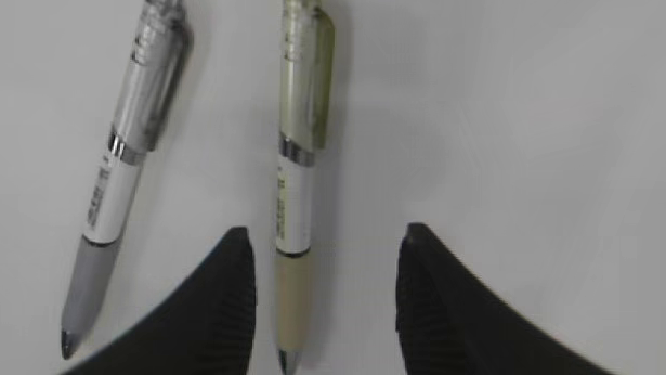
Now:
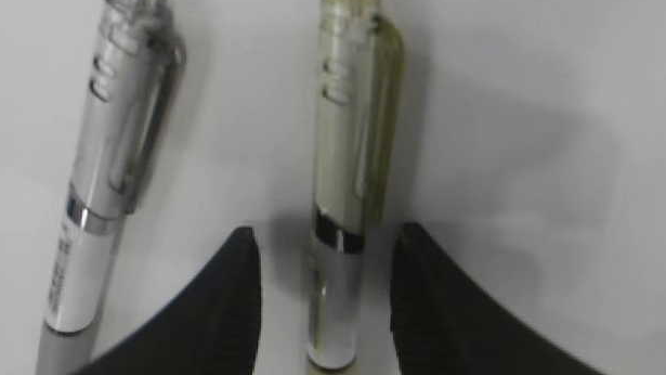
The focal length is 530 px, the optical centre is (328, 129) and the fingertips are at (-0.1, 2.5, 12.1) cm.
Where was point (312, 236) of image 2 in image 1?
[279, 154]
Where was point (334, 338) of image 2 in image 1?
[294, 230]
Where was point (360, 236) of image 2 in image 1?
[311, 153]
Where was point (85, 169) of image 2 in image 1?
[123, 114]
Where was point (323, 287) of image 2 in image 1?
[286, 192]
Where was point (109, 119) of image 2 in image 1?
[144, 79]
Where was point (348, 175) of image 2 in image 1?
[301, 110]
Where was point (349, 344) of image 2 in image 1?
[305, 234]
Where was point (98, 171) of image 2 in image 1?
[133, 116]
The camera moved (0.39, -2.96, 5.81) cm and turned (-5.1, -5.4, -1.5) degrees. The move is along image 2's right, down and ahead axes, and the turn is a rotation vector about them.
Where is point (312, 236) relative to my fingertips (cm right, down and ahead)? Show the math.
In image 1: (279, 154)
Lens distortion: small
Corrected for the turn = (279, 154) rotated by (5.1, 5.4, 1.5) degrees = (329, 106)
Shift in y = 106 - 236 = -130 px
Pixels from centre = 106 - 129 = -23 px
Depth = (focal length · move down - pixels from centre · move ahead) / shift = (530 · (-2.96) - (-23) · 5.81) / (-130) = (-1568.8 - (-133.63)) / (-130) = -1435.17 / (-130) = 11.0 cm
Right of the camera = (x - centre x) · depth / focal length = (312 - 328) · 11.0 / 530 = -0.3 cm
Down from the camera = (y - centre y) · depth / focal length = (236 - 129) · 11.0 / 530 = 2.2 cm
From the fingertips = (right, down, depth) - fingertips = (-0.3, 2.2, 11.0) - (-0.1, 2.5, 12.1) = (-0.2, -0.3, -1.1) cm
Between the fingers? yes
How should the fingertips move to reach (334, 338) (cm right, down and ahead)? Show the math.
In image 1: (294, 230)
Lens distortion: small
Corrected for the turn = (294, 230) rotated by (5.1, 5.4, 1.5) degrees = (342, 181)
Shift in y = 181 - 338 = -157 px
Pixels from centre = 181 - 129 = 52 px
Depth = (focal length · move down - pixels from centre · move ahead) / shift = (530 · (-2.96) - 52 · 5.81) / (-157) = (-1568.8 - 302.12) / (-157) = -1870.92 / (-157) = 11.9 cm
Right of the camera = (x - centre x) · depth / focal length = (334 - 328) · 11.9 / 530 = 0.1 cm
Down from the camera = (y - centre y) · depth / focal length = (338 - 129) · 11.9 / 530 = 4.7 cm
From the fingertips = (right, down, depth) - fingertips = (0.1, 4.7, 11.9) - (-0.1, 2.5, 12.1) = (0.2, 2.2, -0.2) cm
Between the fingers? no
